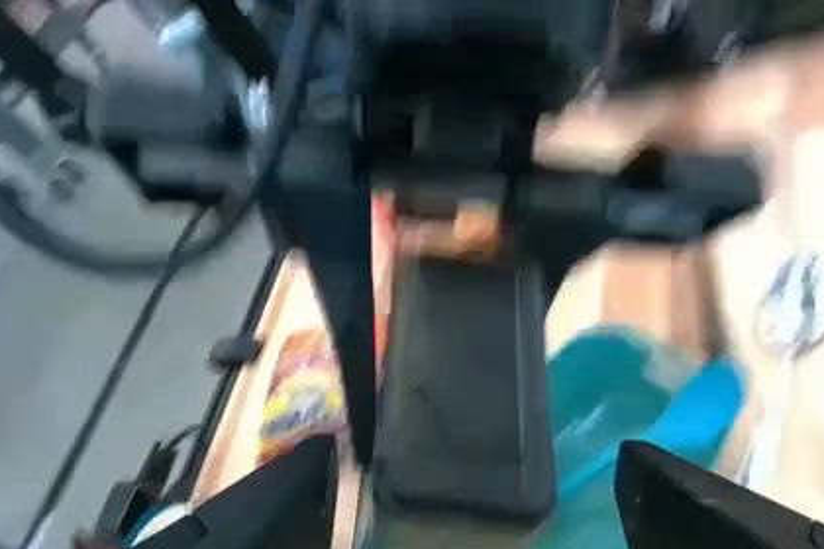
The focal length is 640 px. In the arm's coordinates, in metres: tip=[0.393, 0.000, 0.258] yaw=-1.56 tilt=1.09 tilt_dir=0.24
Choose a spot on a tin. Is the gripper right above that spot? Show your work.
Tin: at (460, 393)
Going straight down, the gripper lands at: (481, 463)
Offset right in the picture ≈ -0.001 m
Offset up in the picture ≈ 0.011 m
Picture right, in the arm's axes = (cos(yaw), sin(yaw)) = (cos(-1.56), sin(-1.56)) = (0.011, -1.000)
Picture up, in the arm's axes = (-sin(yaw), cos(yaw)) = (1.000, 0.011)
Move = offset right × picture right + offset up × picture up = -0.001 × (0.011, -1.000) + 0.011 × (1.000, 0.011) = (0.011, 0.001) m
New position = tip + move = (0.393, 0.000) + (0.011, 0.001) = (0.404, 0.001) m
Length of the move = √(0.011² + 0.001²) = 0.011 m
Lined up (within 0.02 m)? 0.011 < 0.02, so yes
